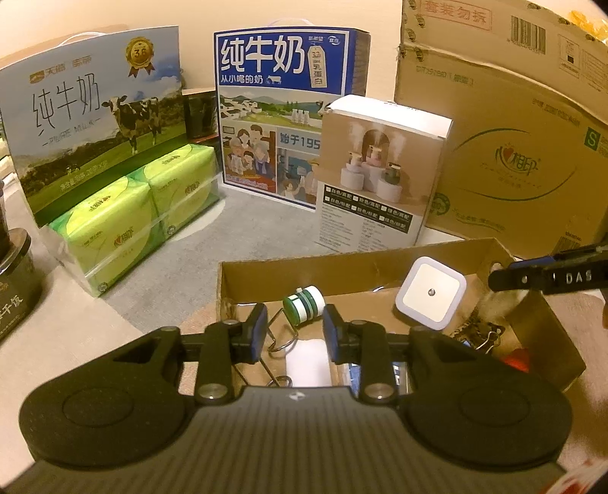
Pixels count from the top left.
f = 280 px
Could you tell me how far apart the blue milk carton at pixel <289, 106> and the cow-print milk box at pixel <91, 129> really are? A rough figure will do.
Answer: 27 cm
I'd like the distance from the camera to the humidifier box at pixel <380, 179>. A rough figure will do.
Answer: 28 cm
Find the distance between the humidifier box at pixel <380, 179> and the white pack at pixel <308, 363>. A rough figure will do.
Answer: 20 cm
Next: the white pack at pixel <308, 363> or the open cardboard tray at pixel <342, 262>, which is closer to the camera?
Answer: the white pack
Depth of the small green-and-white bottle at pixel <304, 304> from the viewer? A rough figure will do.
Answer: 26 cm
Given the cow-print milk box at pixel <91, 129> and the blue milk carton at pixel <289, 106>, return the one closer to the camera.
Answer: the cow-print milk box
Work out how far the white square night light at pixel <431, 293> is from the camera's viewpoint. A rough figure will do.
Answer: 26 cm
